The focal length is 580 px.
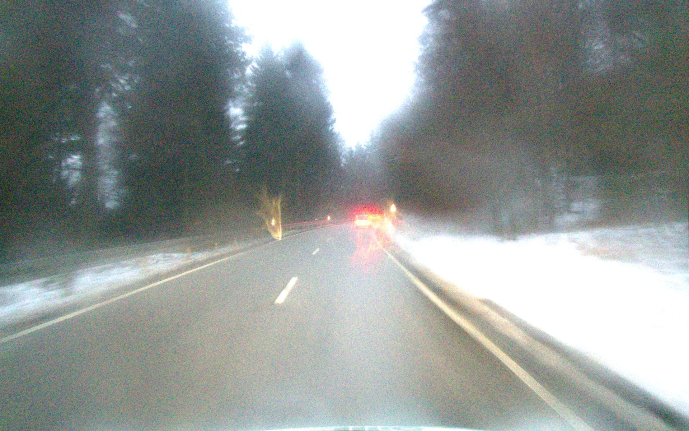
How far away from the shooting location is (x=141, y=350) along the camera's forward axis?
21.5 feet

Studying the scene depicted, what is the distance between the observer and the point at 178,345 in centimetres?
677

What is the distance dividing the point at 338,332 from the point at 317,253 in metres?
15.8

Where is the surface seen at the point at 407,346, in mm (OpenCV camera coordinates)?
(686, 1537, 6955)

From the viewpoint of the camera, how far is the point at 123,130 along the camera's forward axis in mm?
22092

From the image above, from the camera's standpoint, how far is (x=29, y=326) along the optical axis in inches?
305

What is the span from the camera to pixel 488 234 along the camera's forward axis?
23.2 metres

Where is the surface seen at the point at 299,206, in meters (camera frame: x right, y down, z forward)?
(-5.48, -0.57, 63.01)

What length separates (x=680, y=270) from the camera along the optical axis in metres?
9.99

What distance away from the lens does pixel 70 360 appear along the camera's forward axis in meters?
6.16

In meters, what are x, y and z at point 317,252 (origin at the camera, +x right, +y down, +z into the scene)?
(-1.34, 1.58, 23.69)

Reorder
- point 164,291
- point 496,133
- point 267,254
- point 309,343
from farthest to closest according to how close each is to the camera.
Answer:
point 496,133
point 267,254
point 164,291
point 309,343

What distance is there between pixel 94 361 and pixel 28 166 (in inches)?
590

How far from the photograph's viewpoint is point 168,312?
9016 millimetres

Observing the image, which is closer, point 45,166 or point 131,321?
point 131,321

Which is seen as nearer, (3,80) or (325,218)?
(3,80)

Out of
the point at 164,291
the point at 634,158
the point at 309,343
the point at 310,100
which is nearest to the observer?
the point at 309,343

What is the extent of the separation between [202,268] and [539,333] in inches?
434

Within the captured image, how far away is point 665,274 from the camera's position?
10.1m

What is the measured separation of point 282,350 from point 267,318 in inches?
84.5

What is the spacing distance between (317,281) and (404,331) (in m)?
5.88

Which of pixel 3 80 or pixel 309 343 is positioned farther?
pixel 3 80

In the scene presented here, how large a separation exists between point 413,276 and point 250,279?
13.6 ft
